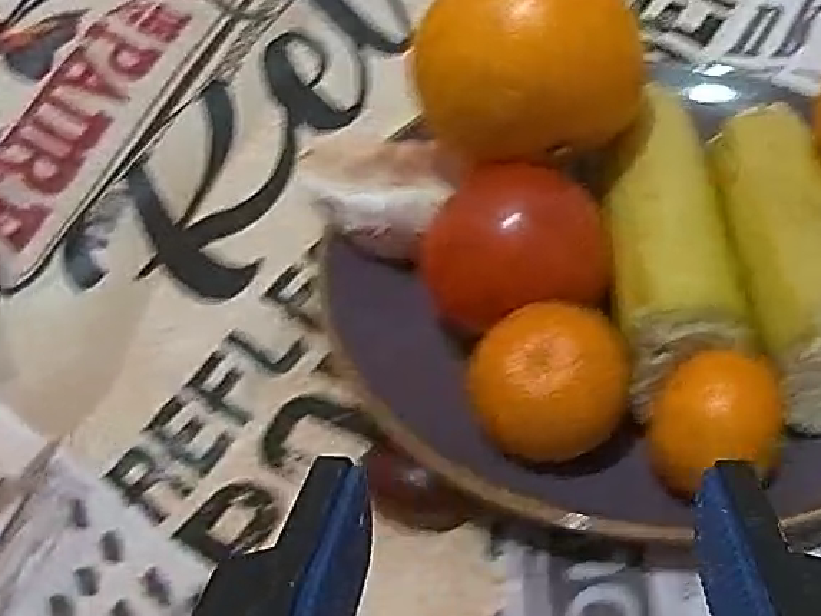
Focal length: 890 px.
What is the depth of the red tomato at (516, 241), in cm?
23.1
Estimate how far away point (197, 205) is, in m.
0.297
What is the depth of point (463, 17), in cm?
22.4
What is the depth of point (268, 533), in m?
0.211
